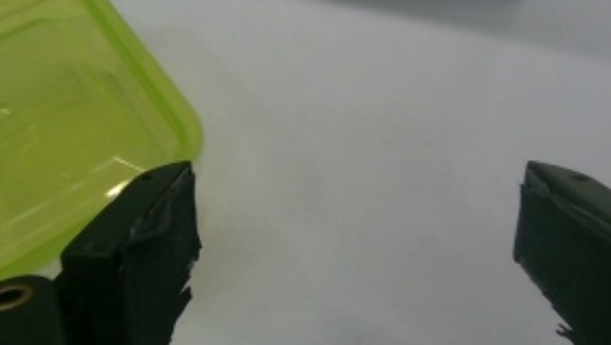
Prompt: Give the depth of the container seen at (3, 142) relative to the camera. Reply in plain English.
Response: The camera sees the container seen at (3, 142) at a depth of 0.226 metres.

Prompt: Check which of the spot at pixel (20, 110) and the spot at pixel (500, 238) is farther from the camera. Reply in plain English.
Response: Between the spot at pixel (20, 110) and the spot at pixel (500, 238), the more distant from the lens is the spot at pixel (20, 110).

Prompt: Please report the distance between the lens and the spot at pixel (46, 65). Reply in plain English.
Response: From the lens, the spot at pixel (46, 65) is about 0.253 metres away.

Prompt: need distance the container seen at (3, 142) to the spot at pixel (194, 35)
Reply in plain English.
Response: The estimated distance from the spot at pixel (194, 35) to the container seen at (3, 142) is 0.109 metres.

